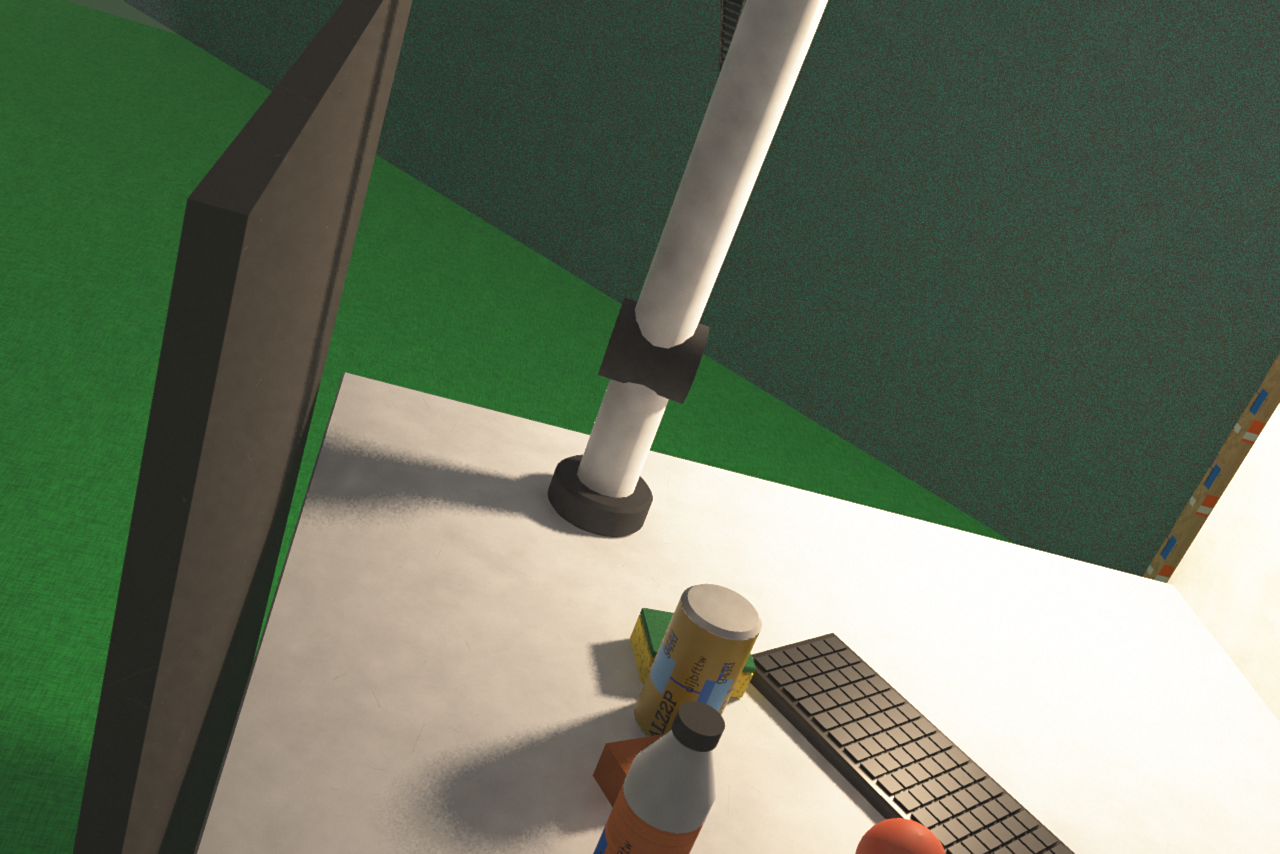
Question: What's the depth of the can @ (698, 655) in this frame?
Answer: approx. 93.4 centimeters

Question: distance camera the bottle @ (667, 788)
Answer: approx. 74.8 centimeters

Question: depth from camera for pixel (97, 179)
Answer: approx. 341.1 centimeters

Question: Tell me the distance from the viewpoint to pixel (981, 803).
Answer: approx. 102.4 centimeters

Question: Report the depth value at pixel (869, 766).
Answer: approx. 101.4 centimeters

Question: How far away from the viewer does pixel (894, 270) sit?
Answer: approx. 334.6 centimeters

